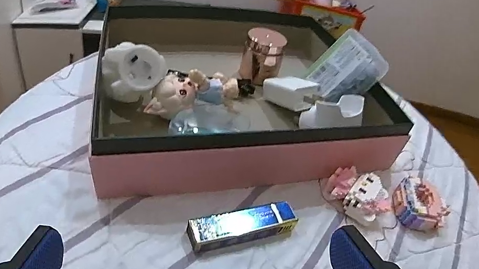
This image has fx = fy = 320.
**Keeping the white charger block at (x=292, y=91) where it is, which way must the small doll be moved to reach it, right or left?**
right

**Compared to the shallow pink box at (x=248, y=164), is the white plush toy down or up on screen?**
up

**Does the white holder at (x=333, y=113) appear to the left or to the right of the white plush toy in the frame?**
right

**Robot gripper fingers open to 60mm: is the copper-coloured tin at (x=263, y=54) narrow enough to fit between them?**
yes

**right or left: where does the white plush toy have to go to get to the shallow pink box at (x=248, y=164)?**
right

